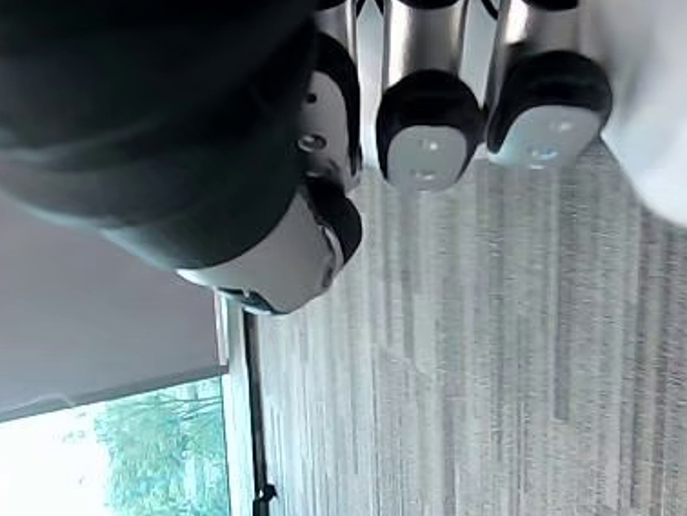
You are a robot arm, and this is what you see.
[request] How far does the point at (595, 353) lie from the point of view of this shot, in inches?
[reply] 26.7 in
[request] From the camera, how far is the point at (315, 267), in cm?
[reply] 10.9 cm
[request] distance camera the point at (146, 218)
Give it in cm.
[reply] 7.5 cm
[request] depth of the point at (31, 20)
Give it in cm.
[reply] 4.9 cm
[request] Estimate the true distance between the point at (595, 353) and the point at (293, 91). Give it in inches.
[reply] 27.4 in
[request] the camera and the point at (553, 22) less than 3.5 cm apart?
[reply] Nope
